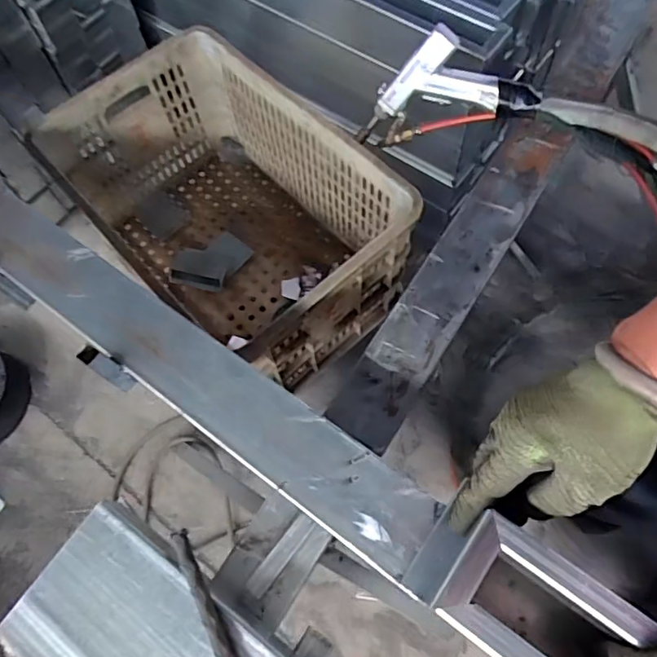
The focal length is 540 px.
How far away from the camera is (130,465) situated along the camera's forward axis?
48.09 inches

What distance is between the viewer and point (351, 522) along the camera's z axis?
1.556 ft

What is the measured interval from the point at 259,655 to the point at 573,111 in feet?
2.434

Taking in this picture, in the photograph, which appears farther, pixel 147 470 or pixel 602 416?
pixel 147 470

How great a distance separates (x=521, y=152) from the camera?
74.1 cm

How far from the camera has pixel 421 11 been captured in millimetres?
851

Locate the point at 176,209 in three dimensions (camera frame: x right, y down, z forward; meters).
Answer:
(-0.296, -0.231, 1.052)

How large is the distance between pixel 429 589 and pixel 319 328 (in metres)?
0.431

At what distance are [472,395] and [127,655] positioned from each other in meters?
0.917

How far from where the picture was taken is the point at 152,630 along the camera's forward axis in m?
0.484

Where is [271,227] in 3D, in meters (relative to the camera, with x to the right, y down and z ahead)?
(-0.111, -0.196, 1.044)

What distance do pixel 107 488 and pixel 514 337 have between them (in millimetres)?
997

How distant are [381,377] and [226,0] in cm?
86.6

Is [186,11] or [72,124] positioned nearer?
[72,124]

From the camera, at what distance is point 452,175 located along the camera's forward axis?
1.077m

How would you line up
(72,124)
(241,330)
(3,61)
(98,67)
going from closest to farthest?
1. (72,124)
2. (241,330)
3. (3,61)
4. (98,67)

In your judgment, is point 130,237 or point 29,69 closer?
point 130,237

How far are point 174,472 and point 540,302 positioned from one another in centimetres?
97.9

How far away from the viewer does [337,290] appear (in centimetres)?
71.3

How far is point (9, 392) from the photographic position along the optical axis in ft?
4.055

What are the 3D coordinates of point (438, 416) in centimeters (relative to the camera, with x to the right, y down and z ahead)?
(24.9, 19.8, 121.9)

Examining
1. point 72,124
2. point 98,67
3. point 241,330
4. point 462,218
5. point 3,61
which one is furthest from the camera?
point 98,67

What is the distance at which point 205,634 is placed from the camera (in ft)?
1.578
